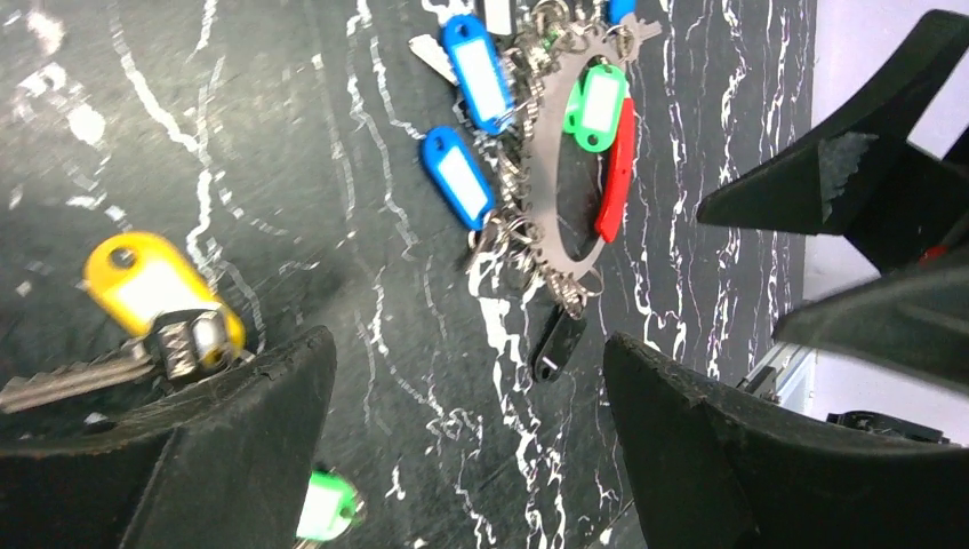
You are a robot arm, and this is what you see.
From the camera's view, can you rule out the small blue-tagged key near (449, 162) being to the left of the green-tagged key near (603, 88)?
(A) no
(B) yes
A
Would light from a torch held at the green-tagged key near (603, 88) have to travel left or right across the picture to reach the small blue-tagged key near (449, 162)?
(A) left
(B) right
A
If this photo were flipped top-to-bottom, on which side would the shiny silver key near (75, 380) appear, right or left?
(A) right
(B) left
B
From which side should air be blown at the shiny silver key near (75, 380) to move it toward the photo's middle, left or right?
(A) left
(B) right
A
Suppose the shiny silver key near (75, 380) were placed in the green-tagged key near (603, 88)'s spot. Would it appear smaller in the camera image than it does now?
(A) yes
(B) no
A
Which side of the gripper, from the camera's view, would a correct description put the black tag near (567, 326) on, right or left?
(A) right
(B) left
A
